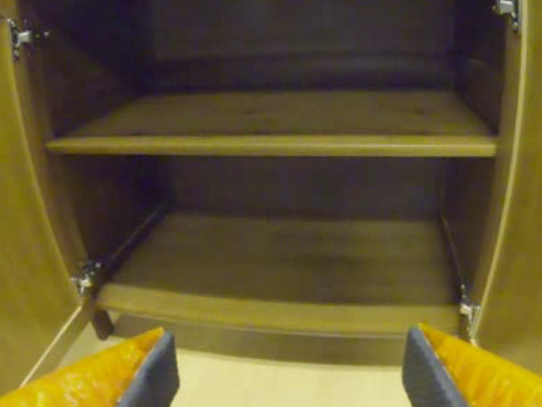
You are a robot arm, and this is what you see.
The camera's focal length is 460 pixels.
Q: I'd like to know which is nearer the camera: the spot at pixel x=332, y=235 or the spot at pixel x=135, y=296.
A: spot at pixel x=135, y=296
Q: How far away does the spot at pixel x=223, y=289 sit from the point where this was shot in millimetres? A rough figure will do. Just the number.
A: 624
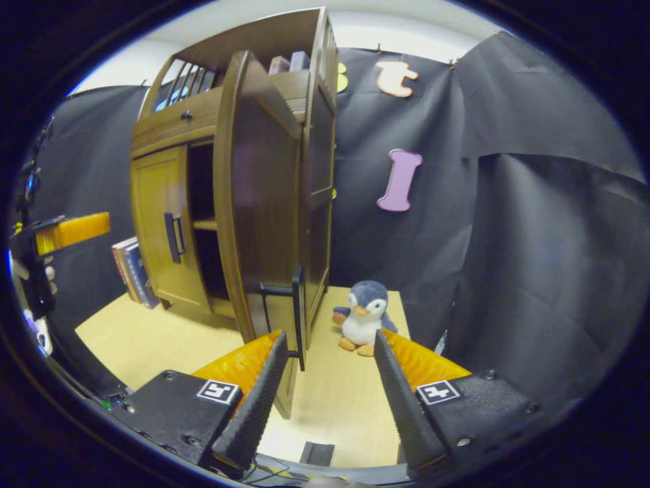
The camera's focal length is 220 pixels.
Q: I'd like to know which is nearer the camera: the spot at pixel x=407, y=310 or the spot at pixel x=378, y=137.
A: spot at pixel x=378, y=137
Q: How far away does the spot at pixel x=150, y=238 sit from the point where this was shot in millimetres? A rough figure will do. Just the number.
A: 469
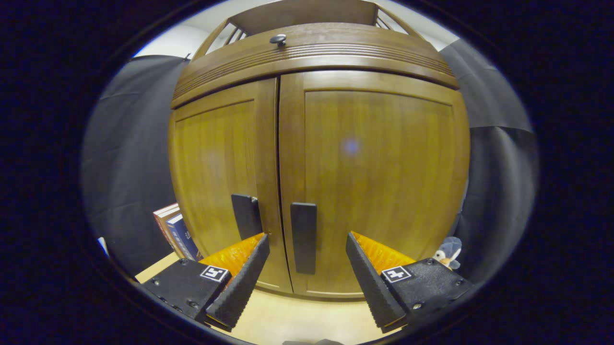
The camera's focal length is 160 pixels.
Q: I'd like to know which is nearer the camera: the spot at pixel x=321, y=247 or the spot at pixel x=372, y=203.
A: spot at pixel x=372, y=203
Q: How far away does the spot at pixel x=338, y=128 sit from the point where this was shot in millimetres? A rough figure will do. Just the number.
A: 161
